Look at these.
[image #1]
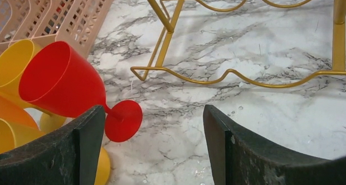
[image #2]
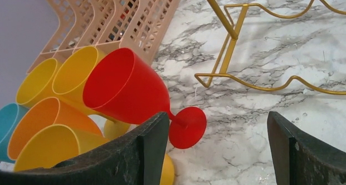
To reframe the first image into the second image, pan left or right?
left

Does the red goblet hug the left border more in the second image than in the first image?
no

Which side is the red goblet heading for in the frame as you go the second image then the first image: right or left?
left

